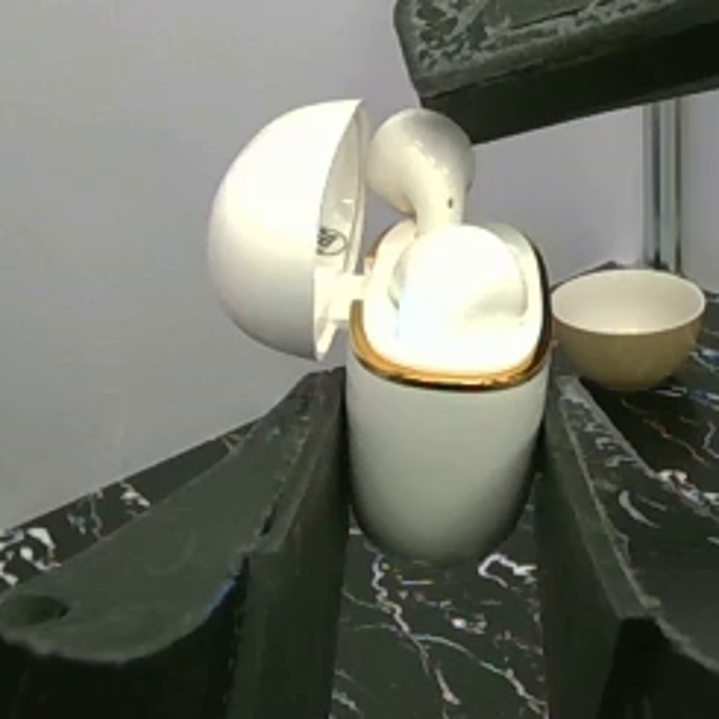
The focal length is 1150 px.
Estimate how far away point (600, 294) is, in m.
0.886
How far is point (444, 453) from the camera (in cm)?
12.0
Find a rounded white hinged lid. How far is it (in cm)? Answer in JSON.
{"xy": [289, 203], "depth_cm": 12.0}
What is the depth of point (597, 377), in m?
0.850
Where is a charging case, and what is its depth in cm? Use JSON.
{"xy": [444, 318], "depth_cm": 12.1}
